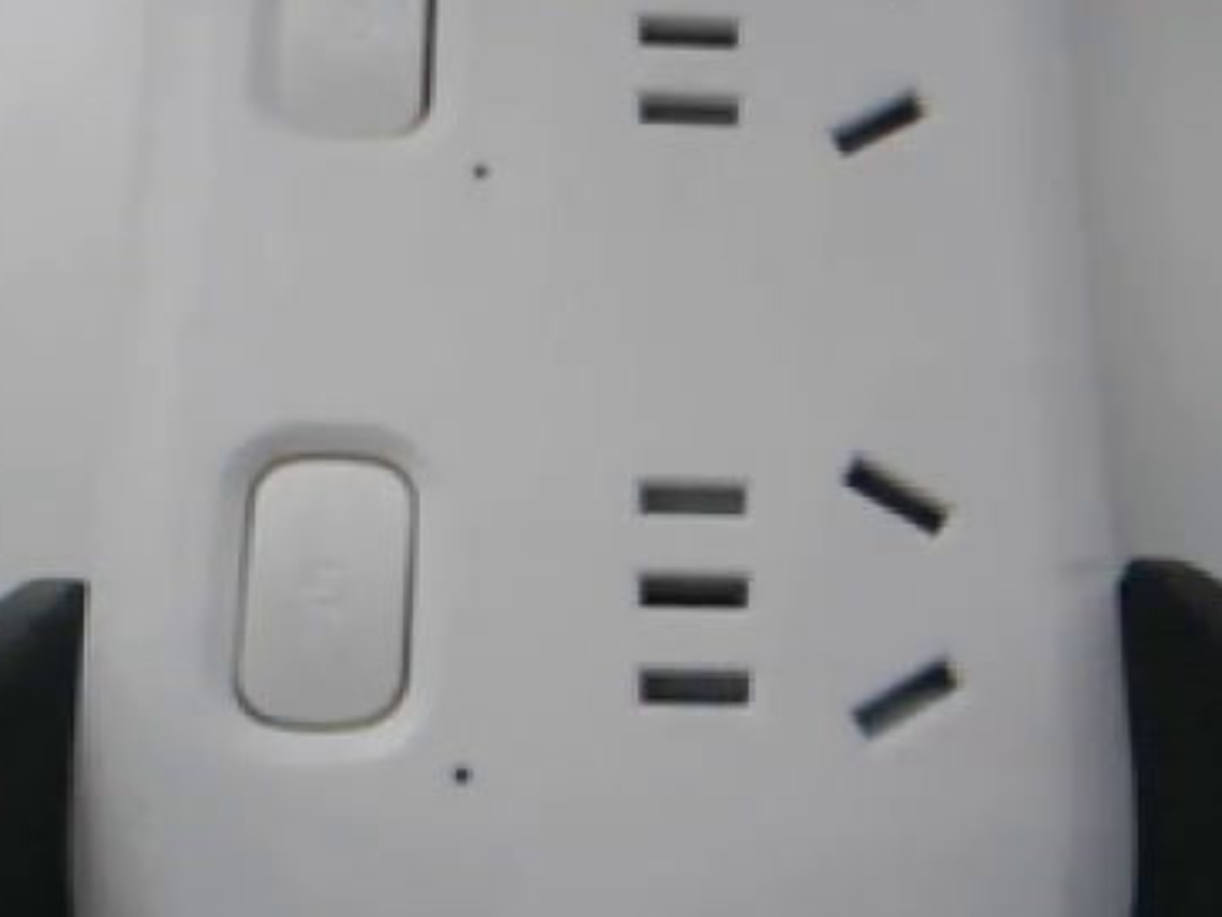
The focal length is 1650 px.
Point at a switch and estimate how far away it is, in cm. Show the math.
Position in the image: (330, 559)
Opposite edges: (317, 726), (336, 457)
Apparent span = sqrt((336 - 317)**2 + (726 - 457)**2) = 270 px
Actual span ~ 1.6 cm
Depth = focal length * actual span / apparent span = 1650 * 1.6 / 270 = 9.8 cm
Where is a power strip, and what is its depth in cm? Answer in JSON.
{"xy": [605, 713], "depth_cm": 9.9}
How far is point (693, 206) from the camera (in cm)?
10.8
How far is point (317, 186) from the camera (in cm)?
10.8
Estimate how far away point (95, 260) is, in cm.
14.0
